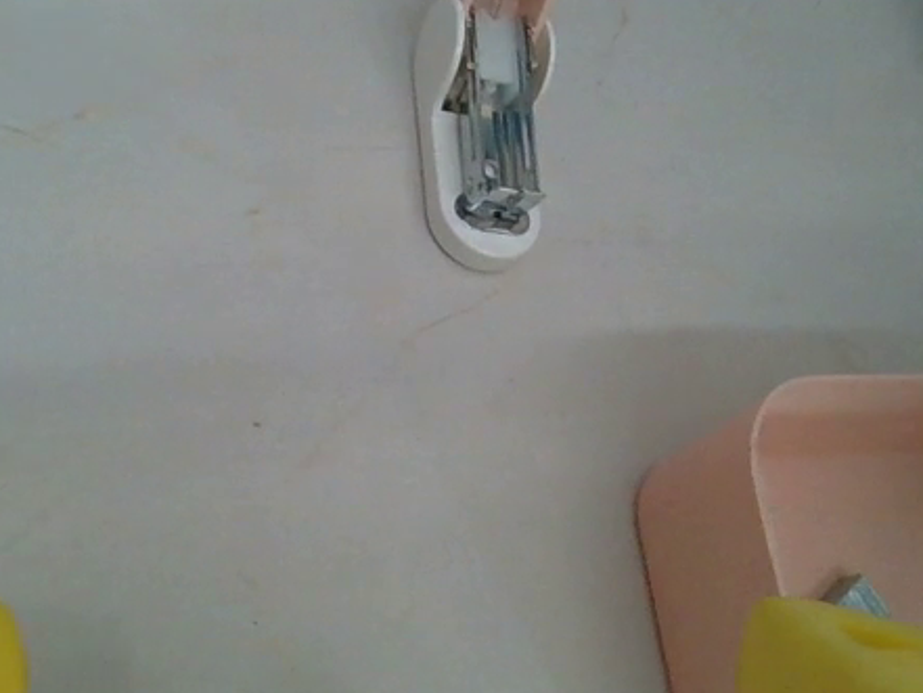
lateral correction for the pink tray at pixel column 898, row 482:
right
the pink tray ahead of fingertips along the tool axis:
0.11 metres
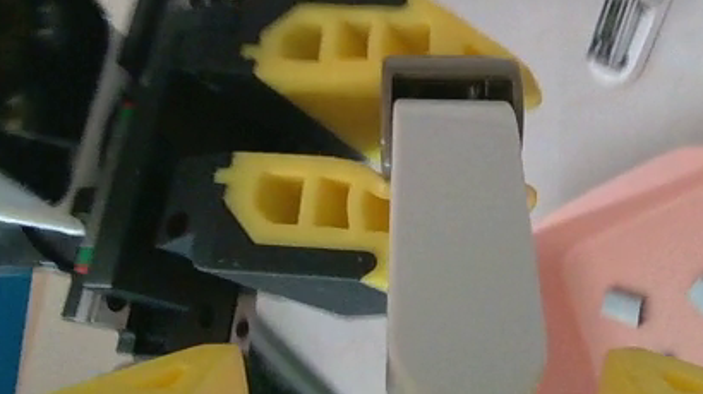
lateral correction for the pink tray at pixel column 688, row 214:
right
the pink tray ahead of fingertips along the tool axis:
0.18 metres
